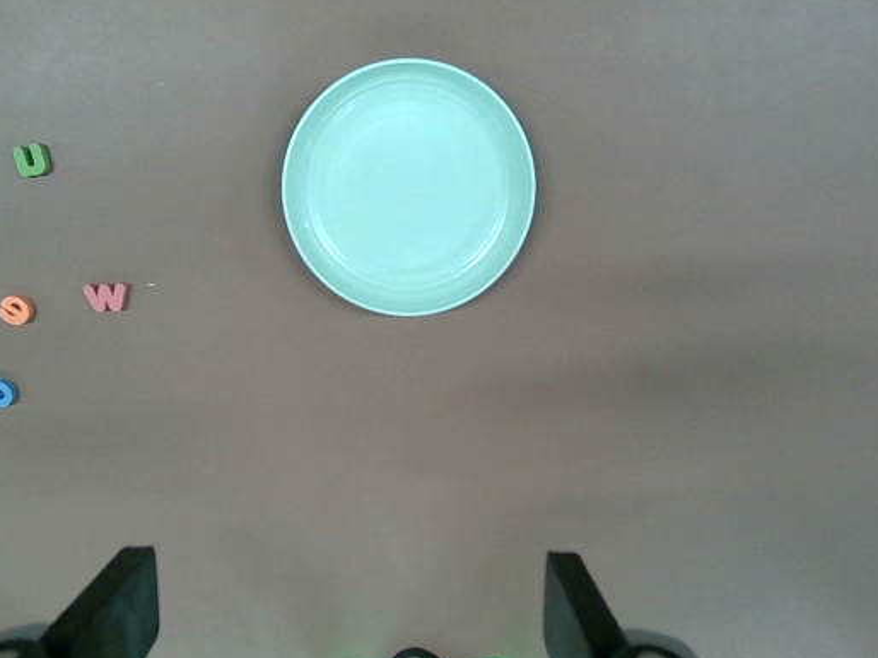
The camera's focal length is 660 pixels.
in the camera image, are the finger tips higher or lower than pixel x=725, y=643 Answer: higher
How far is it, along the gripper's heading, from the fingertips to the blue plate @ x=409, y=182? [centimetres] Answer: 39.0 cm
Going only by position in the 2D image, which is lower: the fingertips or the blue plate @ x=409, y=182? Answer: the fingertips
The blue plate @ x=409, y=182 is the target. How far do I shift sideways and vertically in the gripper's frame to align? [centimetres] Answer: 2.1 cm right; 13.2 cm up
